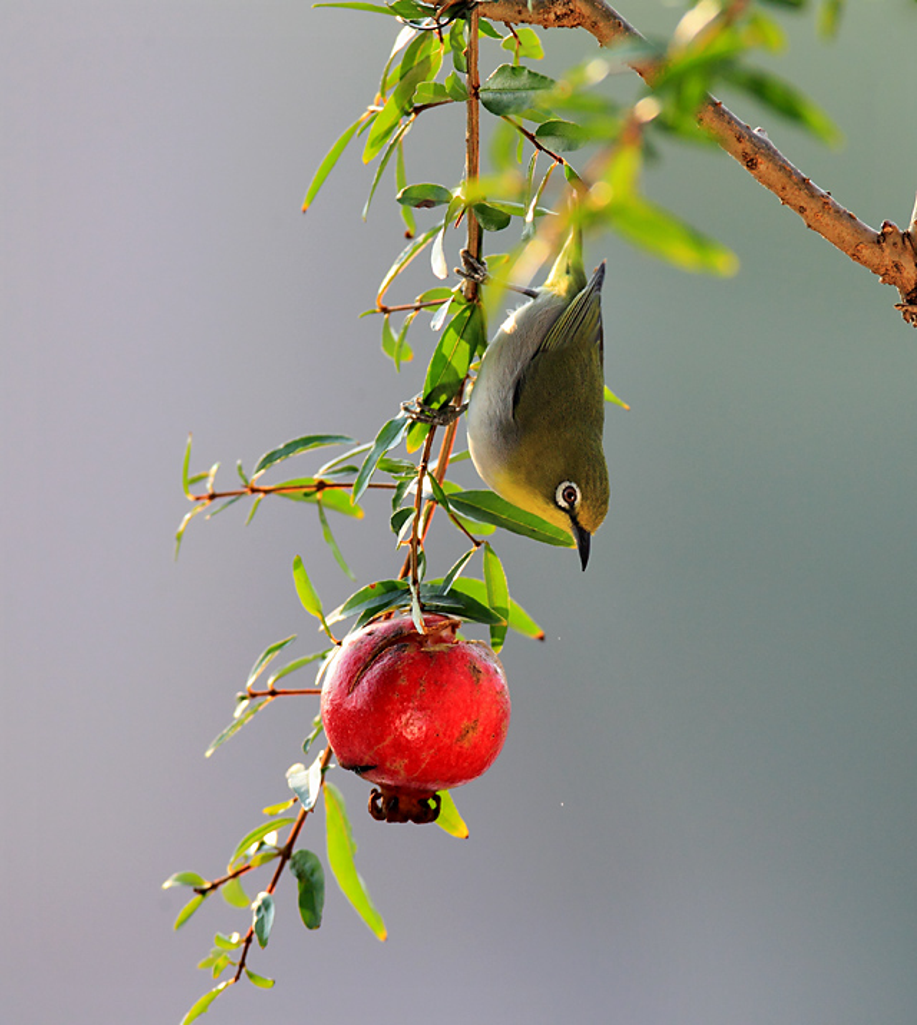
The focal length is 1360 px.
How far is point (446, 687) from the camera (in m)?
0.348
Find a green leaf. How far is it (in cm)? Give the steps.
Position in the image: (347, 861)
Edge pixels: (325, 783), (378, 938)
Span in the image = √((378 - 325)² + (938 - 783)²) = 164 px
Actual span ≈ 4.7 cm
Depth = focal length · actual span / span in the image = 1360 · 4.7 / 164 = 39.0 cm
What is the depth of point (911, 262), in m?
0.388
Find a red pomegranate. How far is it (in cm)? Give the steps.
Position in the image: (414, 712)
Edge pixels: (409, 617), (414, 821)
Span in the image = √((414 - 409)² + (821 - 617)²) = 204 px
Actual span ≈ 5.3 cm
Depth = focal length · actual span / span in the image = 1360 · 5.3 / 204 = 35.3 cm
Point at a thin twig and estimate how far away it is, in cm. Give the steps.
Position in the image: (281, 862)
Edge pixels: (232, 979), (330, 745)
Span in the image = √((330 - 232)² + (979 - 745)²) = 254 px
Actual span ≈ 7.3 cm
Depth = focal length · actual span / span in the image = 1360 · 7.3 / 254 = 39.1 cm
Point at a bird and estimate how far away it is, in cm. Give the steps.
Position in the image: (548, 404)
Edge pixels: (573, 229), (582, 564)
Span in the image = √((582 - 573)² + (564 - 229)²) = 335 px
Actual span ≈ 11.4 cm
Depth = focal length · actual span / span in the image = 1360 · 11.4 / 335 = 46.3 cm
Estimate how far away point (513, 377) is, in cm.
46.1
